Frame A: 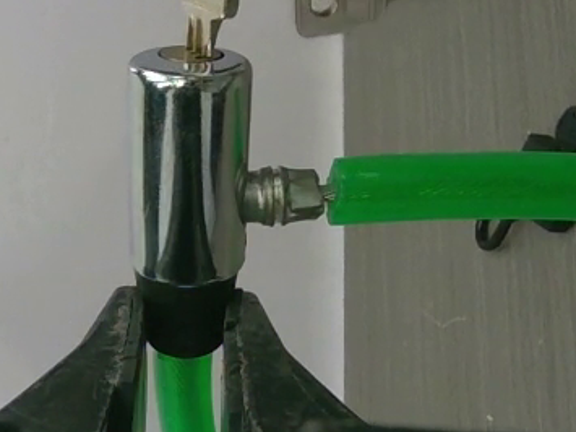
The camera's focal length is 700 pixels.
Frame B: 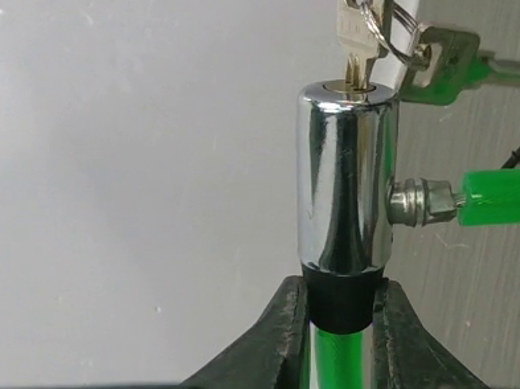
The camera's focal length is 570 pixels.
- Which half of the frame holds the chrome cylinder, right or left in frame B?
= right
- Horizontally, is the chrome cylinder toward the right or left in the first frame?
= left
